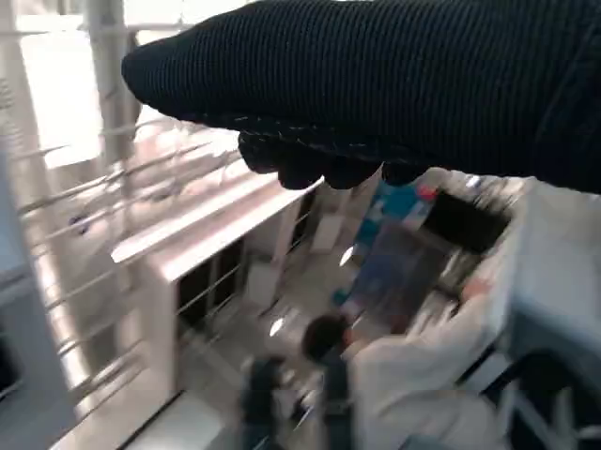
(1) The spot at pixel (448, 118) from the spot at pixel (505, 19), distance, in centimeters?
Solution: 1.4 cm
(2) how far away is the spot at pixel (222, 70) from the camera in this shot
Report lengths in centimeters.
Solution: 6.5 cm
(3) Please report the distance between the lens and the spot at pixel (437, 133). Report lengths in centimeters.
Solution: 5.6 cm
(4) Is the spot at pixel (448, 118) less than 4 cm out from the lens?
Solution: nope
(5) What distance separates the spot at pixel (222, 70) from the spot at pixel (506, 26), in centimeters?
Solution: 4.3 cm
